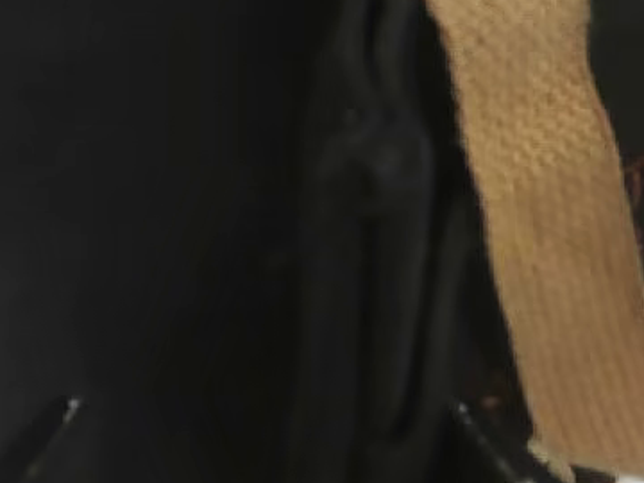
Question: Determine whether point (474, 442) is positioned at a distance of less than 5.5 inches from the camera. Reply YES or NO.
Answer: YES

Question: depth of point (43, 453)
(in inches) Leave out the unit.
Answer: 3.8

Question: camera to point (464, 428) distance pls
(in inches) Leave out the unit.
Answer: 4.3

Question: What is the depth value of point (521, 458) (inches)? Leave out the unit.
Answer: 4.0

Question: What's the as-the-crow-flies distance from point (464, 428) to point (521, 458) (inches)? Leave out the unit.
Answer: 0.4

